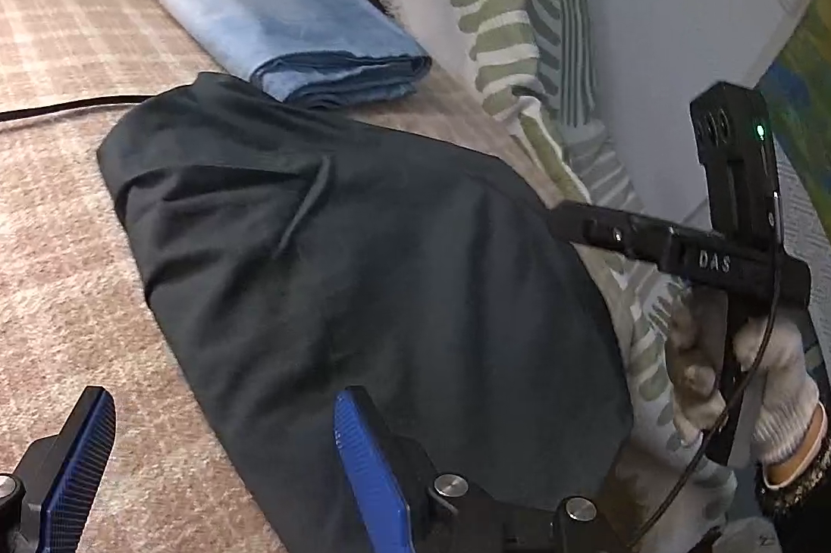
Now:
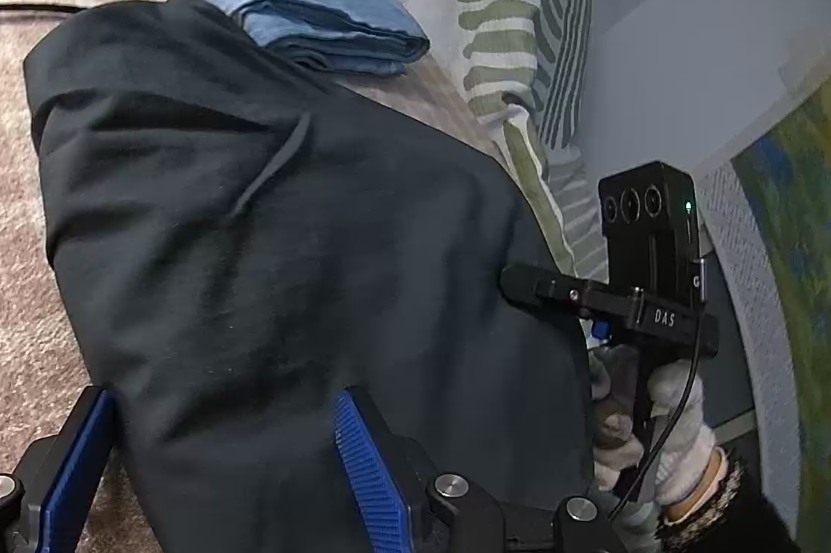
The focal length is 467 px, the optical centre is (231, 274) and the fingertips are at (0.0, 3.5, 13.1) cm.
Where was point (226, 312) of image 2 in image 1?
[285, 321]
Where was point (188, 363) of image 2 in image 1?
[259, 364]
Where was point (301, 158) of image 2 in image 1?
[328, 194]
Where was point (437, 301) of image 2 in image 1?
[463, 291]
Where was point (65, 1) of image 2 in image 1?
[109, 91]
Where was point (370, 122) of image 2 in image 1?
[383, 150]
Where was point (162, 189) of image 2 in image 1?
[225, 237]
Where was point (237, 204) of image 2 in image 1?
[282, 241]
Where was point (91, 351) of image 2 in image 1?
[188, 367]
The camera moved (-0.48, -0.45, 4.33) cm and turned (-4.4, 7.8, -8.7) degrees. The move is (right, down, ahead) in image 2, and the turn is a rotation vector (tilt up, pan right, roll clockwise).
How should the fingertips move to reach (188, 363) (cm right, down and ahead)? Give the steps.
In image 1: (259, 364)
Lens distortion: small
Without the rotation = (259, 364) rotated by (4.4, -7.8, 8.7) degrees = (184, 326)
Parallax in y = 326 - 363 = -37 px
Pixels from centre = 326 - 274 = 52 px
Depth = (focal length * move down - pixels from centre * move ahead) / parallax = (467 * (-0.45) - 52 * 4.33) / (-37) = (-210.15 - 225.16) / (-37) = -435.31 / (-37) = 11.8 cm
Right of the camera = (x - centre x) * depth / focal length = (188 - 231) * 11.8 / 467 = -1.1 cm
Down from the camera = (y - centre y) * depth / focal length = (363 - 274) * 11.8 / 467 = 2.2 cm
Offset = (right, down, depth) - fingertips = (-1.1, 2.2, 11.8) - (0.0, 3.5, 13.1) = (-1.1, -1.3, -1.3) cm
Would the fingertips close on that exact spot? maybe
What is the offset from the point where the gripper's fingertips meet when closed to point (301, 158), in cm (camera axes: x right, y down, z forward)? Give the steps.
In image 1: (328, 194)
Lens distortion: small
Without the rotation = (328, 194) rotated by (4.4, -7.8, 8.7) degrees = (278, 169)
Parallax in x = 278 - 301 = -23 px
Pixels from centre = 278 - 231 = 47 px
Depth = (focal length * move right - pixels from centre * move ahead) / parallax = (467 * (-0.48) - 47 * 4.33) / (-23) = (-224.16 - 203.51) / (-23) = -427.67 / (-23) = 18.6 cm
Right of the camera = (x - centre x) * depth / focal length = (301 - 231) * 18.6 / 467 = 2.8 cm
Down from the camera = (y - centre y) * depth / focal length = (158 - 274) * 18.6 / 467 = -4.6 cm
Offset = (right, down, depth) - fingertips = (2.8, -4.6, 18.6) - (0.0, 3.5, 13.1) = (2.8, -8.1, 5.5) cm
Would the fingertips close on that exact spot? no
